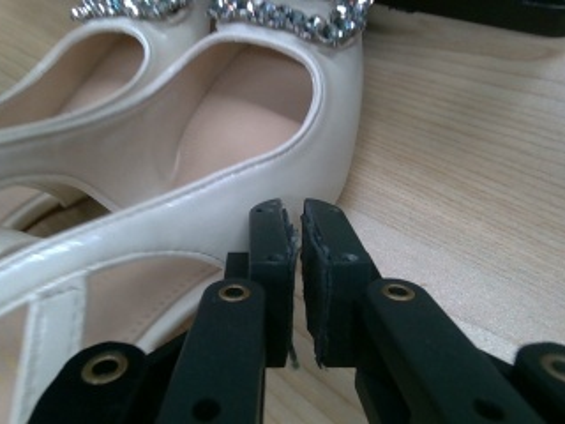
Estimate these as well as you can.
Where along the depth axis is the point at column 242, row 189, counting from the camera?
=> It's roughly 0.10 metres from the lens.
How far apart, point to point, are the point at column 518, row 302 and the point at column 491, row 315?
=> Roughly 0.01 metres in a straight line.
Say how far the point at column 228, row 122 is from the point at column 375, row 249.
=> They're about 0.08 metres apart.
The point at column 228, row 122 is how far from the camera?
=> It's about 0.17 metres away.
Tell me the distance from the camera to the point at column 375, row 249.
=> 0.14 metres.
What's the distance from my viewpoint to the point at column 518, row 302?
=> Close to 0.12 metres.
